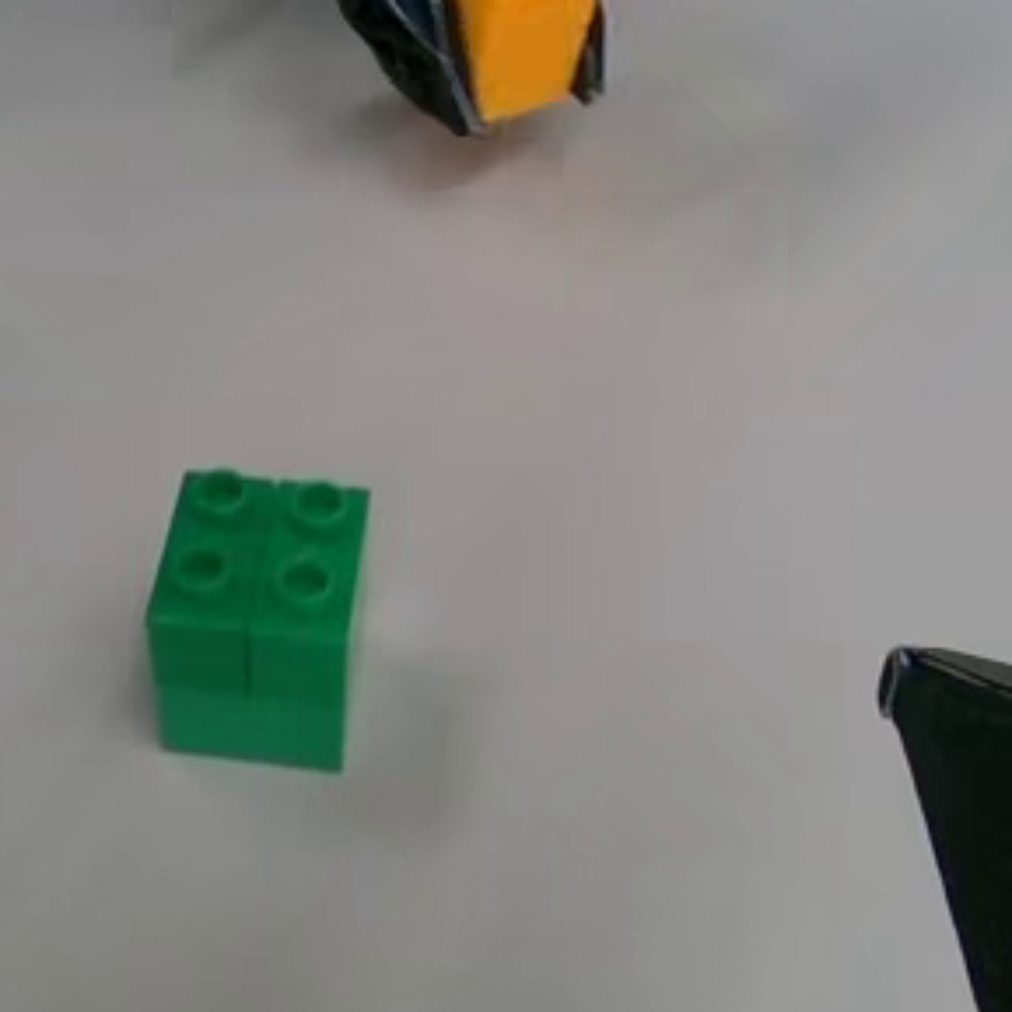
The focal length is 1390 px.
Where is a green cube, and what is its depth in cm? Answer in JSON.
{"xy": [257, 611], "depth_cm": 19.4}
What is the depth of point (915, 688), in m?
0.096
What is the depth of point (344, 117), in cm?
33.5
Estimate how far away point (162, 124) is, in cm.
33.4
